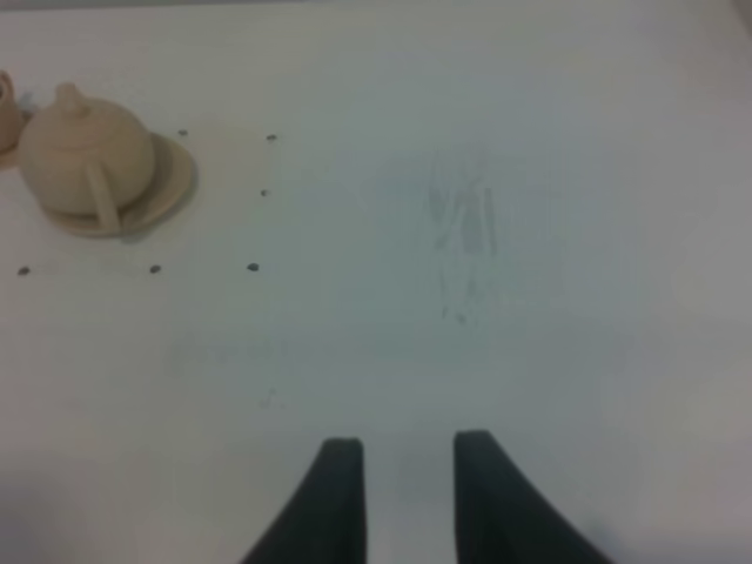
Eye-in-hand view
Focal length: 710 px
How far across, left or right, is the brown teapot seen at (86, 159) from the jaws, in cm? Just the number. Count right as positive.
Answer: -18.8
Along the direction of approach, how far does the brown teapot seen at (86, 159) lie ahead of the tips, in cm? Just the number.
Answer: 35.7
